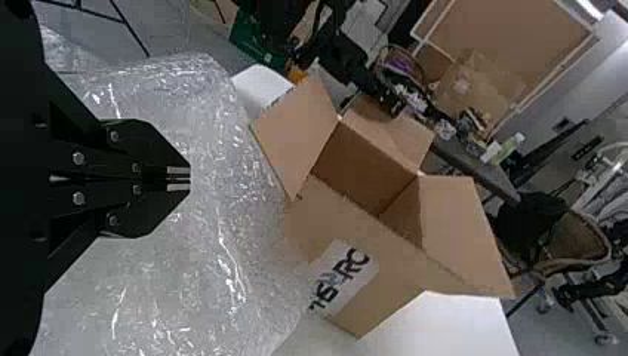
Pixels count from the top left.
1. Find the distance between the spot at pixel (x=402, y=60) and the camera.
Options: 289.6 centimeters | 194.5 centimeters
289.6 centimeters
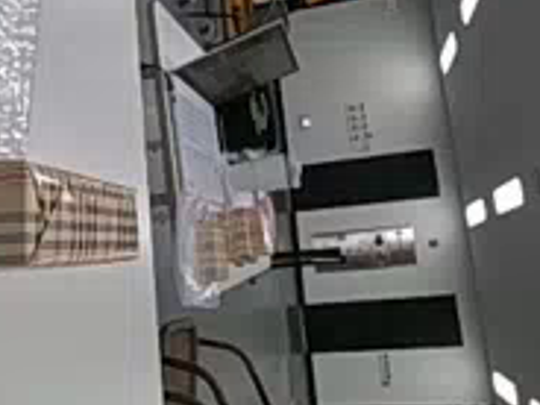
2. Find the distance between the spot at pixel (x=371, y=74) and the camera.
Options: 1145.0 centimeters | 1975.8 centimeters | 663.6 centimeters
663.6 centimeters
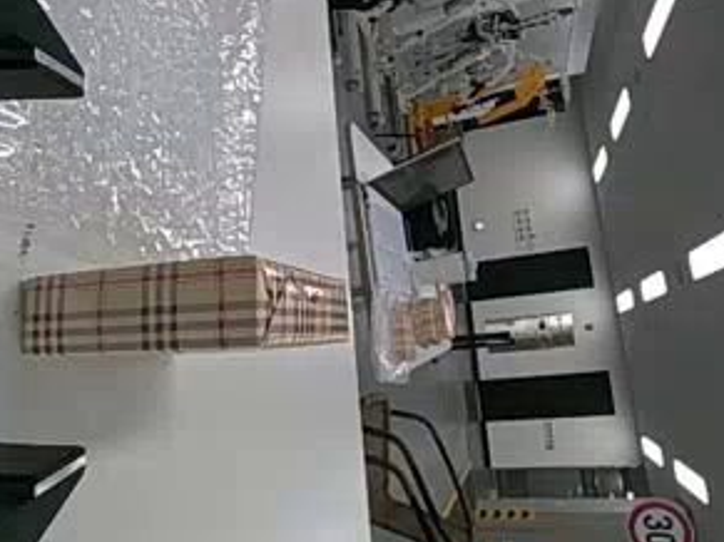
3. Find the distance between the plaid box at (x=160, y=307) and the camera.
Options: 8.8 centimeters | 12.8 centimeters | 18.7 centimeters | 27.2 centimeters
18.7 centimeters
